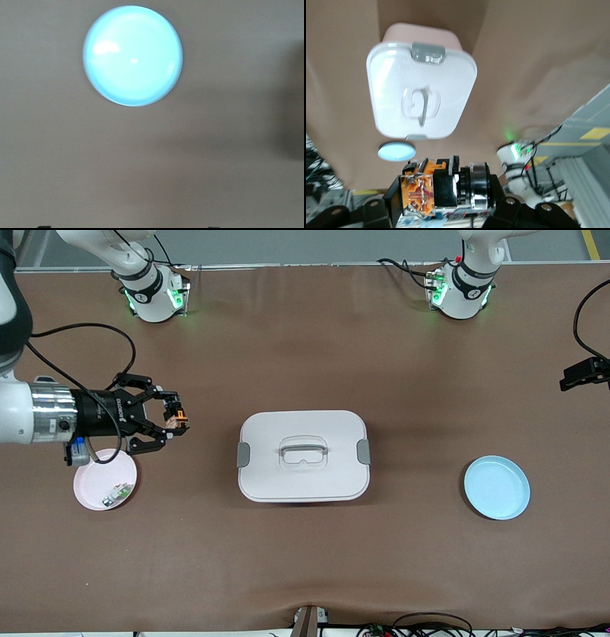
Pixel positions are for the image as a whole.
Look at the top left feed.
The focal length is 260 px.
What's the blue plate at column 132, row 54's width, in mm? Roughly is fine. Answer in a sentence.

The real-world width of the blue plate at column 132, row 54 is close to 195 mm.

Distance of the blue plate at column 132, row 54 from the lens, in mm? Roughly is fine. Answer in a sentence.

The depth of the blue plate at column 132, row 54 is 520 mm.

